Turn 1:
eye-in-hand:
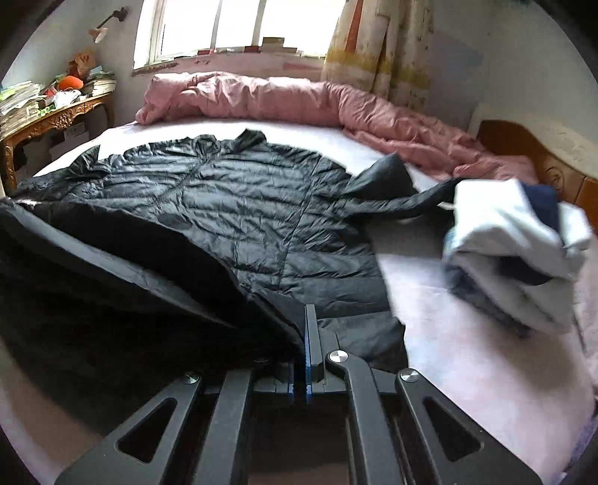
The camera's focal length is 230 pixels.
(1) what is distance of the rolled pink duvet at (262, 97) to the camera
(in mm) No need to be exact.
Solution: 792
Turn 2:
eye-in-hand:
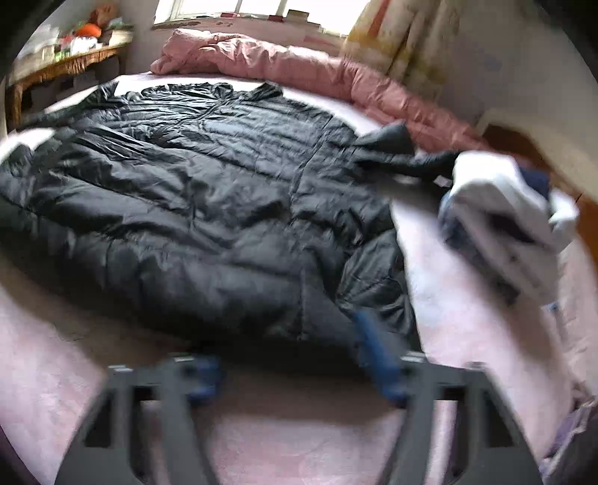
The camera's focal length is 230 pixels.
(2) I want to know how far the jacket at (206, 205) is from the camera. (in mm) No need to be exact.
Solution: 162
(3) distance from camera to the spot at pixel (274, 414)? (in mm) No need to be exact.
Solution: 105
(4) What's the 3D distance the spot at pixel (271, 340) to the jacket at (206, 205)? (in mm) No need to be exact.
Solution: 110
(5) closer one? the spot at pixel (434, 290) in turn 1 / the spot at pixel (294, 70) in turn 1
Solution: spot at pixel (434, 290) in turn 1
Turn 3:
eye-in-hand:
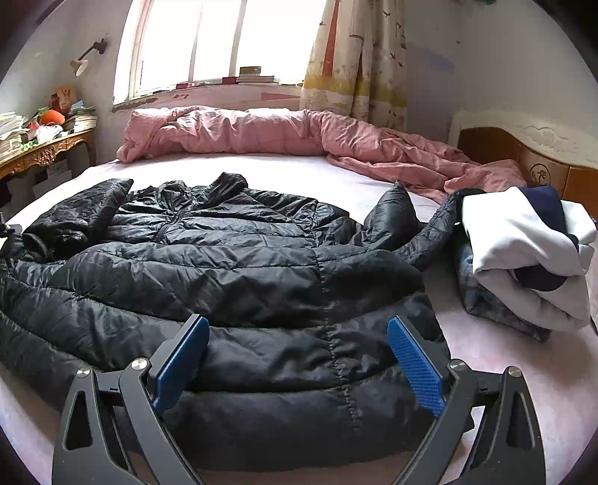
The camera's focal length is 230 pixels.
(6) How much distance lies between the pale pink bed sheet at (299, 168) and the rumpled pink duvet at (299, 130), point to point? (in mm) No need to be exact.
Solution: 297
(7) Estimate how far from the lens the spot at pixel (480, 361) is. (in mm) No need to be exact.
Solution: 155
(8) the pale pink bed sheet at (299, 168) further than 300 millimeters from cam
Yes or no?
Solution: Yes
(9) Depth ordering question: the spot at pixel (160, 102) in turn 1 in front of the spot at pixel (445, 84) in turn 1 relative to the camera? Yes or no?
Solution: Yes
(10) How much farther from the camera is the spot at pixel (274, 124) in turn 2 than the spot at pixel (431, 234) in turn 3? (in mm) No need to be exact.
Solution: 112
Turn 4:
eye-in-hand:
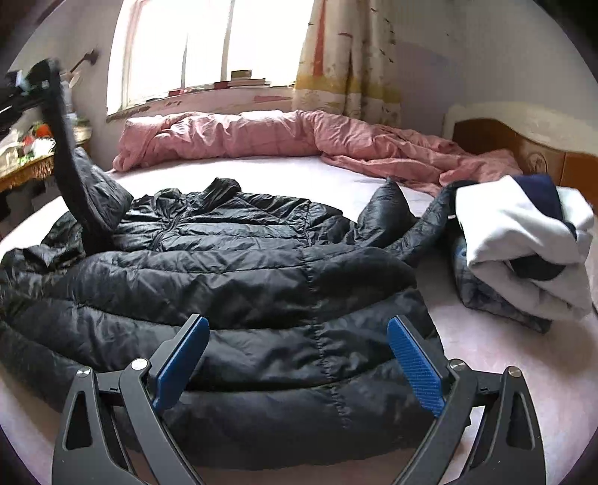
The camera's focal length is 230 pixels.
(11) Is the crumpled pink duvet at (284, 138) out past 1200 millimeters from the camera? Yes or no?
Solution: No
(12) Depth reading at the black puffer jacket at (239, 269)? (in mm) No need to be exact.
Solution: 166
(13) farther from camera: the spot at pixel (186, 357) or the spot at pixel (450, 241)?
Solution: spot at pixel (450, 241)
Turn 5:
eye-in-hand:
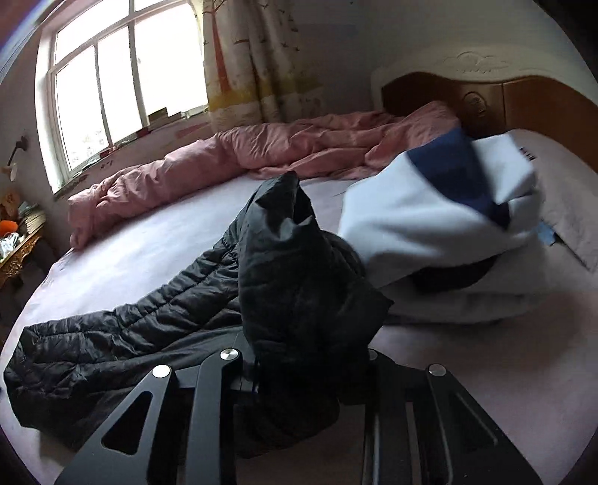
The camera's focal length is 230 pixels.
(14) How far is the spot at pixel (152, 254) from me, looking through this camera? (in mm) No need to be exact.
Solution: 495
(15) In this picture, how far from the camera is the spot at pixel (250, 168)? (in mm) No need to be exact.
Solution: 851
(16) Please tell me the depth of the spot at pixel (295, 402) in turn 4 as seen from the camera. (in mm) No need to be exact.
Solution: 100
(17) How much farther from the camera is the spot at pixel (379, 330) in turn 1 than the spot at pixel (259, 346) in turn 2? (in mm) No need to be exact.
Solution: 53
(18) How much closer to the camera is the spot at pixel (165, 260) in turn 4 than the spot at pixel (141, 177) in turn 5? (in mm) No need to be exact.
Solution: 635
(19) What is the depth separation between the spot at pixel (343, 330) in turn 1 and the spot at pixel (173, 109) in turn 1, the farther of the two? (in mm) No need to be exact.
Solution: 592
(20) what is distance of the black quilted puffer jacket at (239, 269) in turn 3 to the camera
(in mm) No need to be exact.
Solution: 158
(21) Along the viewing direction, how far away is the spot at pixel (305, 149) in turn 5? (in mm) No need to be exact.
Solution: 717
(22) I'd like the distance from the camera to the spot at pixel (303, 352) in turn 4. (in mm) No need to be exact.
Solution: 125
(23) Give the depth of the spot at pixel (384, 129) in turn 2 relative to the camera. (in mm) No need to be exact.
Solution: 338
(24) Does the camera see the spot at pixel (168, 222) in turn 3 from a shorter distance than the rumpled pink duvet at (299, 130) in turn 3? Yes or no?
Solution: Yes
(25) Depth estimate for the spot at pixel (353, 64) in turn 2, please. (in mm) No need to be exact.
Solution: 766
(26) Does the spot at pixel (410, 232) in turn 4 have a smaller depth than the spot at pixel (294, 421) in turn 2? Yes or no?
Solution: No
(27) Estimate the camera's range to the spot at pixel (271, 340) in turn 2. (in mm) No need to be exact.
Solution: 111
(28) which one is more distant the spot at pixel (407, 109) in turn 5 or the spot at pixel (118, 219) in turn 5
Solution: spot at pixel (407, 109) in turn 5
